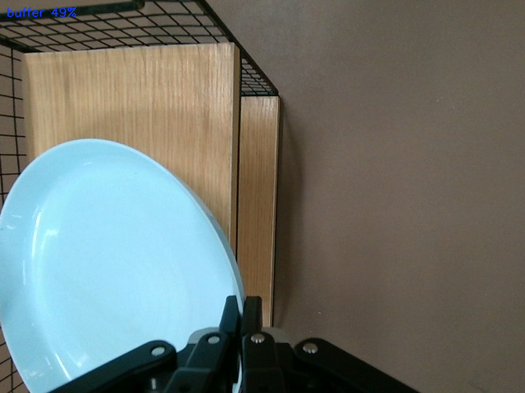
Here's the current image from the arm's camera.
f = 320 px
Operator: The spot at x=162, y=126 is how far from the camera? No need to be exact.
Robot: The camera is 20 centimeters from the spot at x=162, y=126.
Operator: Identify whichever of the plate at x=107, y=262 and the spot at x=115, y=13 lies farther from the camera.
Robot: The plate at x=107, y=262 is more distant.
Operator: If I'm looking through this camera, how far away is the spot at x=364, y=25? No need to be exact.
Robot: Approximately 31 centimeters.
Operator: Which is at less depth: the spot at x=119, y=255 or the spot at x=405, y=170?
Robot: The spot at x=119, y=255, it seems.
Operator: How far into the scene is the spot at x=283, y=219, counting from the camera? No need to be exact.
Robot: That's 35 centimeters.
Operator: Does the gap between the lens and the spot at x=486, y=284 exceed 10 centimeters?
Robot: Yep.
